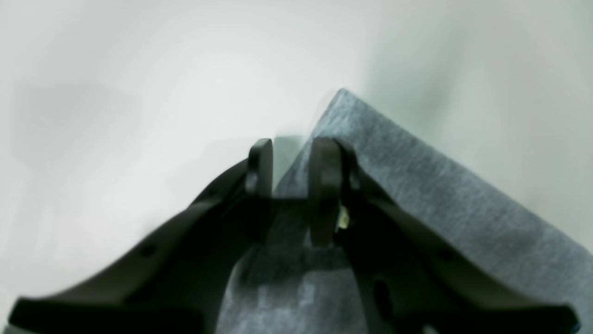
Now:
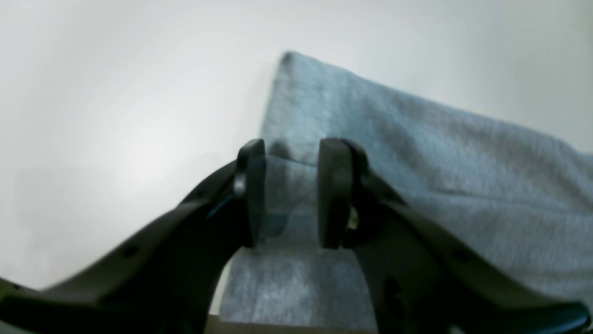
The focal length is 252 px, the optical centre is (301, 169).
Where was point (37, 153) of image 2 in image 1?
out of view
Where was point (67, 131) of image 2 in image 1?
out of view
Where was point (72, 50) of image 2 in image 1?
out of view
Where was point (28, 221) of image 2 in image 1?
out of view
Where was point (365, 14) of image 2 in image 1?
out of view
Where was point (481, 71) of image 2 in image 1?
out of view
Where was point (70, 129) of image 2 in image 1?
out of view
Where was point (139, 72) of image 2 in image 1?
out of view
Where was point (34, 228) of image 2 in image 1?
out of view
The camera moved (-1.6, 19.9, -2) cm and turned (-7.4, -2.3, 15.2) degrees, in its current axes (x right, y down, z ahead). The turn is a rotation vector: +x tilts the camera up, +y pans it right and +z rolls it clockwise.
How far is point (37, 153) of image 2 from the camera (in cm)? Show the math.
Match in image 1: out of view, so can't triangulate
Estimated depth ≈ 14.6 cm
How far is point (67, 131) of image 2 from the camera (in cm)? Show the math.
Match in image 1: out of view, so can't triangulate
Estimated depth ≈ 14.8 cm
